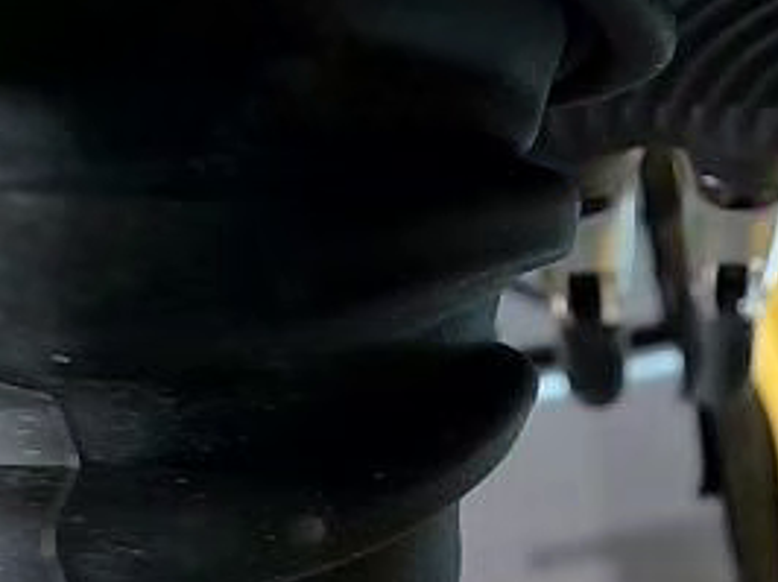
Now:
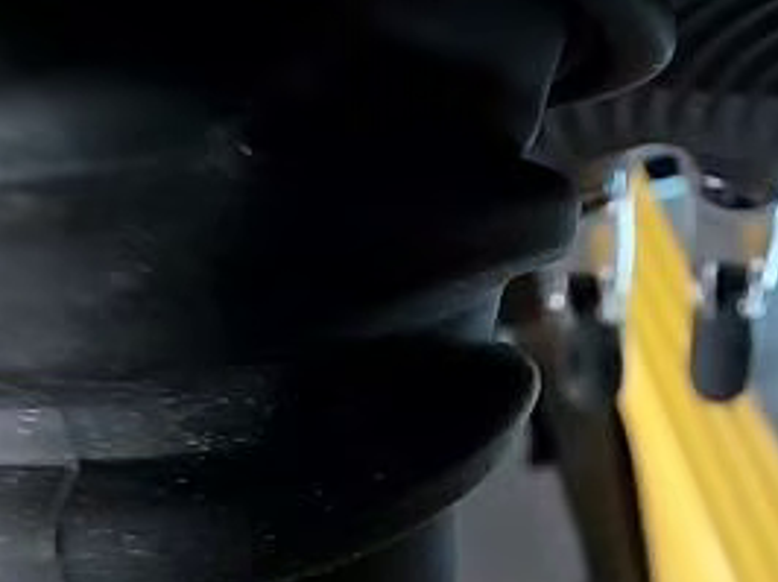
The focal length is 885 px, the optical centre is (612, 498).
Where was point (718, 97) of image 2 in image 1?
on the gripper
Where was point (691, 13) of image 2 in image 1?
on the gripper
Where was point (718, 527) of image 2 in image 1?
out of view
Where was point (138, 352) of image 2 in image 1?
on the gripper
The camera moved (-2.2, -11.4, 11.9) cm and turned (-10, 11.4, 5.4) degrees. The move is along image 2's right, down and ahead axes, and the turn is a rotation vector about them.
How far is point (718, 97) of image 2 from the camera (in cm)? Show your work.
Match in image 1: it moves with the camera, so can't triangulate
Depth by eye: about 10.1 cm
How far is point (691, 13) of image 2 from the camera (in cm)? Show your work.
Match in image 1: it moves with the camera, so can't triangulate
Depth by eye: about 8.6 cm
